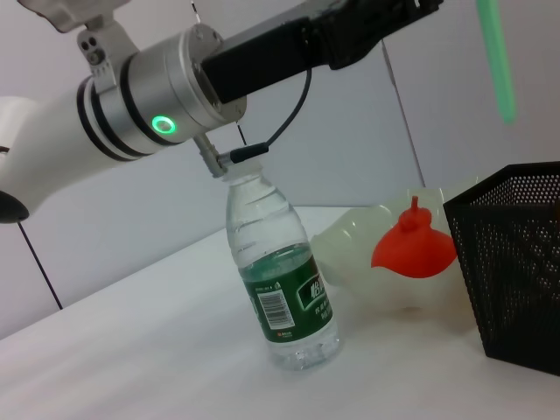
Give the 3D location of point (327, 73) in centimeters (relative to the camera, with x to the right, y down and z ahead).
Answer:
(5.9, -19.4, 74.9)

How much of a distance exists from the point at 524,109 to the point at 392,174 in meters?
0.219

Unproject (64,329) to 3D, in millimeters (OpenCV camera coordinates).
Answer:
(-306, 164, 740)

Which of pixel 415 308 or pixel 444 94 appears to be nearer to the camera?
pixel 415 308

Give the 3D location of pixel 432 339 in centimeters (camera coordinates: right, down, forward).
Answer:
(11.1, 9.7, 40.1)

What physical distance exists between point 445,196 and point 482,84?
0.408ft

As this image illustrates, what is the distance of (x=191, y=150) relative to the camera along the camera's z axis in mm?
964

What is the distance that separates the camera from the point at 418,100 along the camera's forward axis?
2.101ft

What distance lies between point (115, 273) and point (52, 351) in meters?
0.246

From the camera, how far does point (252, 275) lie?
402 mm

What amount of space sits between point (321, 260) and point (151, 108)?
235 mm

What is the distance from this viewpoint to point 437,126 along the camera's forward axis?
0.634 meters

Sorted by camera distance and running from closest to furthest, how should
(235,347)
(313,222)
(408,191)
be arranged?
1. (235,347)
2. (408,191)
3. (313,222)

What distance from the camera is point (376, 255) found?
1.546 ft

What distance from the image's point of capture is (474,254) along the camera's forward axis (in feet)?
1.056

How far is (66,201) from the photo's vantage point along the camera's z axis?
864 millimetres

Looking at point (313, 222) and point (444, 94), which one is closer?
point (444, 94)

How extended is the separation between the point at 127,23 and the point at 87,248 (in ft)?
1.257

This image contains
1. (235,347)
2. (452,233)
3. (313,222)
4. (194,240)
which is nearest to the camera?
(452,233)

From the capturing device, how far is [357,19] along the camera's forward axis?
0.283 meters

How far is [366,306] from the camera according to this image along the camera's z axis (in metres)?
0.489

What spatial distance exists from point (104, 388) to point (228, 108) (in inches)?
12.99

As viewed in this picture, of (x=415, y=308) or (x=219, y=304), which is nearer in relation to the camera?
(x=415, y=308)
